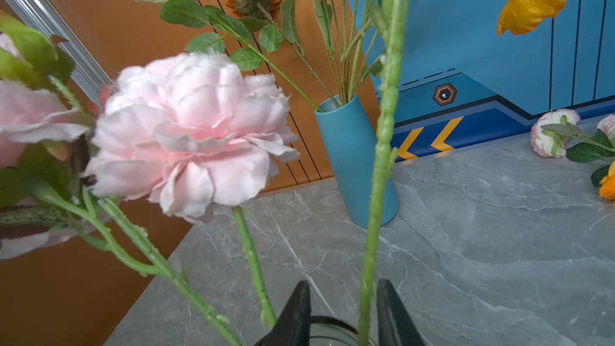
<question>I'm teleoperating. How do I nudge the gripper in its own frame to get to the stem at x=268, y=315 (centimetres)? Format: JSON Count right and down and forward as positive.</question>
<answer>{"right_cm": -3.9, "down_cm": 4.7, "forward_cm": 2.1}</answer>
<question>Quick one: fingertip distance to the blue vase at x=345, y=125 (centimetres)? Format: JSON</question>
<answer>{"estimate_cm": 28.2}</answer>
